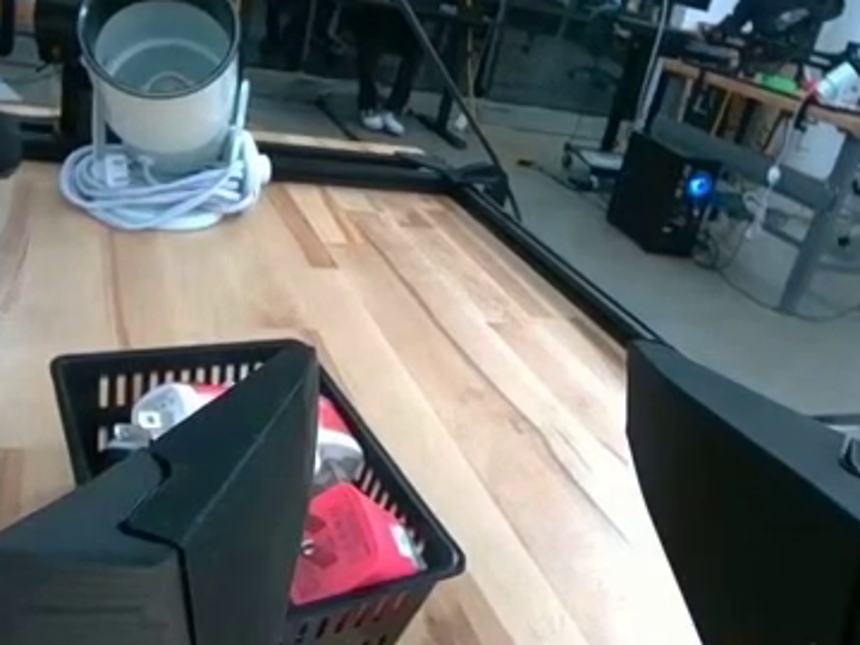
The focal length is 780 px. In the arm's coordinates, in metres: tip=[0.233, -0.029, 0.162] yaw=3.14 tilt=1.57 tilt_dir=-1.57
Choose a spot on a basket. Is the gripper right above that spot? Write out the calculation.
Basket: at (347, 629)
Spot straight below the gripper: below the image
Gap right in the image ≈ -0.008 m
Gap up in the image ≈ 0.100 m
Image right, in the arm's axes = (cos(yaw), sin(yaw)) = (cos(3.14), sin(3.14)) = (-1.000, 0.002)
Image up, in the arm's axes = (-sin(yaw), cos(yaw)) = (-0.002, -1.000)
Move = gap right × image right + gap up × image up = -0.008 × (-1.000, 0.002) + 0.100 × (-0.002, -1.000) = (0.008, -0.100) m
Goal = tip + move = (0.233, -0.029) + (0.008, -0.100) = (0.241, -0.129) m
Distance to move = √(0.008² + (-0.100)²) = 0.100 m
Lined up (within 0.02 m)? 0.100 ≥ 0.02, so no
